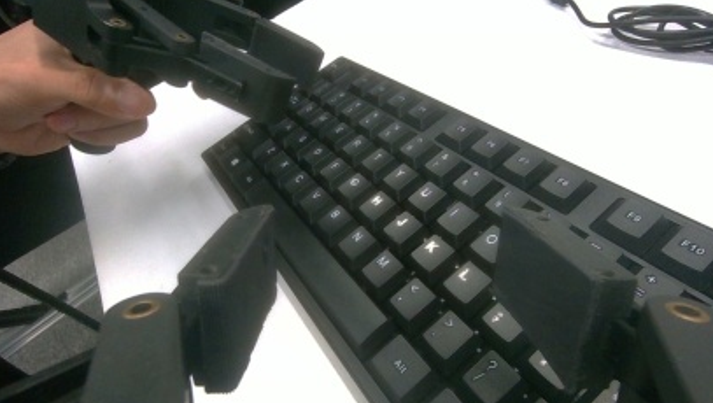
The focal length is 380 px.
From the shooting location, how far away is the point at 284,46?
0.690 ft

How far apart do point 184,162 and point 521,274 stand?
0.267m

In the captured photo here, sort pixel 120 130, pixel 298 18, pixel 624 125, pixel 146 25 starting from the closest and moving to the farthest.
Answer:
pixel 146 25
pixel 624 125
pixel 120 130
pixel 298 18

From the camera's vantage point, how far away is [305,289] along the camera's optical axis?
0.553 feet

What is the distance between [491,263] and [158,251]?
0.196 metres

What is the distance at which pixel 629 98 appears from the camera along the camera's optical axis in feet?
0.682

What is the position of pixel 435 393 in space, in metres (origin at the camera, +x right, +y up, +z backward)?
(0.026, -0.063, -0.124)

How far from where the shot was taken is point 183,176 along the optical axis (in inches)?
10.91

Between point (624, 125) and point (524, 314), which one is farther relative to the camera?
point (624, 125)

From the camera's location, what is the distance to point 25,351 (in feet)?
3.469

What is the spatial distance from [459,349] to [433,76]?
7.90 inches

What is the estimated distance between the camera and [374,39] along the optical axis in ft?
1.087

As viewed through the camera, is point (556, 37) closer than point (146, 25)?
No

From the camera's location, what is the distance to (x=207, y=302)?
6.6 cm

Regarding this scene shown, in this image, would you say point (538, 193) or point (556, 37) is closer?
point (538, 193)

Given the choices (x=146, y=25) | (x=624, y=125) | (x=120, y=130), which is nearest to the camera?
(x=146, y=25)

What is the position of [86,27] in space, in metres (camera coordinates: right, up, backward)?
(-0.105, 0.068, -0.145)

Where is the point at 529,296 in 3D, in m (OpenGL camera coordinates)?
(0.038, -0.021, -0.084)

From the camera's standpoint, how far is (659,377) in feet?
0.181

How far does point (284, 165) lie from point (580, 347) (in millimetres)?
179

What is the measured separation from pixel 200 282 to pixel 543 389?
109 mm

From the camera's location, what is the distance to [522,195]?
159 mm

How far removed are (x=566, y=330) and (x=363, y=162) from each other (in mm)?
141
